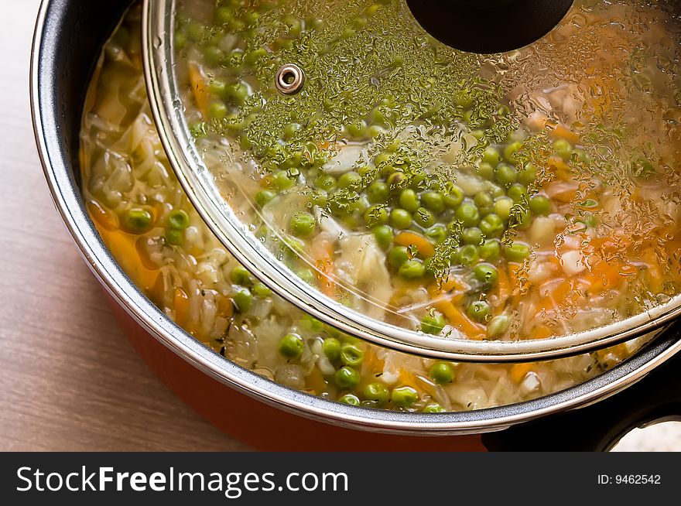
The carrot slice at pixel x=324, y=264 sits 37 centimetres from the camera.
